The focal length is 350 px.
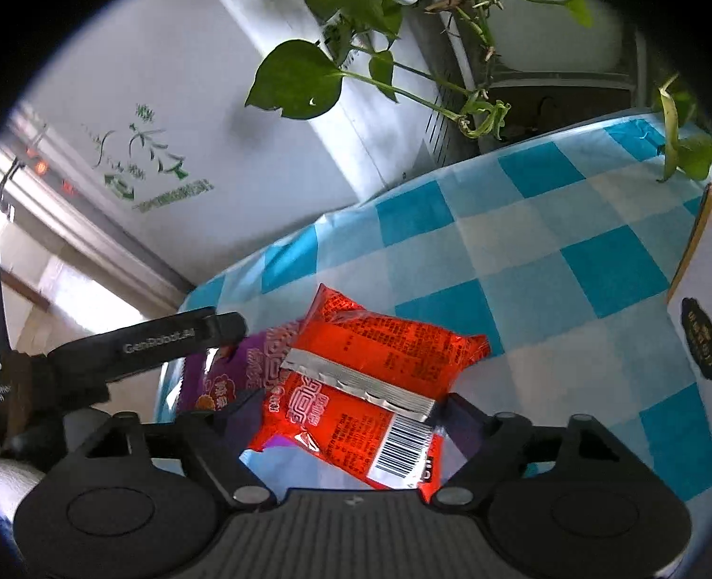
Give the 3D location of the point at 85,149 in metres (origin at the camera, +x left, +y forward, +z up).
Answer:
(0.351, 0.330, 0.186)

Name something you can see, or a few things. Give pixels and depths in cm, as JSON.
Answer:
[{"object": "purple snack packet", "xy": [233, 374], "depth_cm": 18.3}]

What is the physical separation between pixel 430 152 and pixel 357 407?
0.359m

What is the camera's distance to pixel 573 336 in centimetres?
15.8

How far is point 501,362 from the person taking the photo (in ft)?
0.556

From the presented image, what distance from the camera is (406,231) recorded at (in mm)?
259

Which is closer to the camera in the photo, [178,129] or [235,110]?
[235,110]

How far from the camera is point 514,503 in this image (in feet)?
0.159

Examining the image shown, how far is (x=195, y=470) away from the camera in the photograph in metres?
0.066

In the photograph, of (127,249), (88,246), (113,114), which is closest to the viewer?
(113,114)

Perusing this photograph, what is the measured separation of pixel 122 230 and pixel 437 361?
0.676 m

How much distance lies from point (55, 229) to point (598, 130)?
2.624 feet

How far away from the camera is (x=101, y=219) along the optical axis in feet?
1.770

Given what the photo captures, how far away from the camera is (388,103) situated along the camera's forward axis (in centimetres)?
31.8

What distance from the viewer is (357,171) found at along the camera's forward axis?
28.1 cm

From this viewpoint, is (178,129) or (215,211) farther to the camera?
(215,211)

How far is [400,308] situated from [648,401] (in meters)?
0.156

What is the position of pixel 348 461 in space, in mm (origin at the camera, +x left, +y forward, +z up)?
(3, 134, -71)
